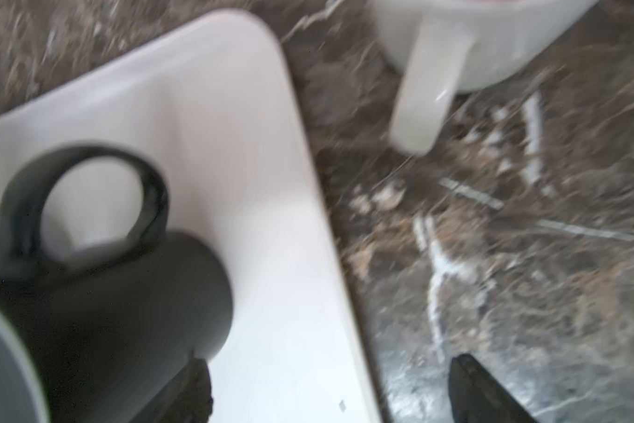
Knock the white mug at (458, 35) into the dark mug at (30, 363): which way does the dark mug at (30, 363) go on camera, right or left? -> Left.
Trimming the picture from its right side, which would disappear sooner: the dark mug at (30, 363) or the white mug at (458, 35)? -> The white mug.
